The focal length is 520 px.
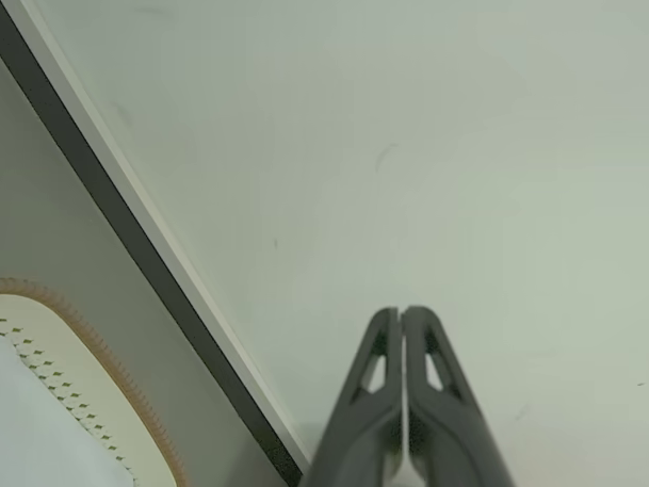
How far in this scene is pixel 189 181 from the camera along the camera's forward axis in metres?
0.661

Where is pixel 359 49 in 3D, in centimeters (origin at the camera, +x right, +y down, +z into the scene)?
(3.7, -19.6, 54.0)

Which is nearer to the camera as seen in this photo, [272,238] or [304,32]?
[304,32]

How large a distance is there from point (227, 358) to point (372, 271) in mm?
271

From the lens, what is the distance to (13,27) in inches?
23.91

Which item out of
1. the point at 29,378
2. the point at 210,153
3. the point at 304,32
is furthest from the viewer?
the point at 210,153

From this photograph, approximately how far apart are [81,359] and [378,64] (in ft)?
1.290

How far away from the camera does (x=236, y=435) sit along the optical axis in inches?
32.62

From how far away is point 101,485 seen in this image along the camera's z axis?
0.497m

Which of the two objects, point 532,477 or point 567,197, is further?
point 532,477

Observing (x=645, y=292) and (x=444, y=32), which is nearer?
(x=444, y=32)

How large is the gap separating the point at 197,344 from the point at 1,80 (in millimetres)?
403

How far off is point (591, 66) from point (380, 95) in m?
0.212

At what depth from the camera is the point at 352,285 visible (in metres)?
0.681

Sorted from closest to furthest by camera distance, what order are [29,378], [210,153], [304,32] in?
[29,378] < [304,32] < [210,153]

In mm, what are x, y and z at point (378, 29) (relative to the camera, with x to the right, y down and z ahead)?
(55, -212, 526)

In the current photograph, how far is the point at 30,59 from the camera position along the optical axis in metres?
0.621

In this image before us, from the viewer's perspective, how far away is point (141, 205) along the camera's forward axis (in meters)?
0.679

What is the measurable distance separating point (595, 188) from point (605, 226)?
0.165ft

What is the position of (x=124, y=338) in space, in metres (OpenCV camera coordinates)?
(-0.250, 0.121, 0.685)

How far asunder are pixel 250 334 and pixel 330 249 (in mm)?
195

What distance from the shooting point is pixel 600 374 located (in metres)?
0.658

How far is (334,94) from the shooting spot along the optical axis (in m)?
0.567
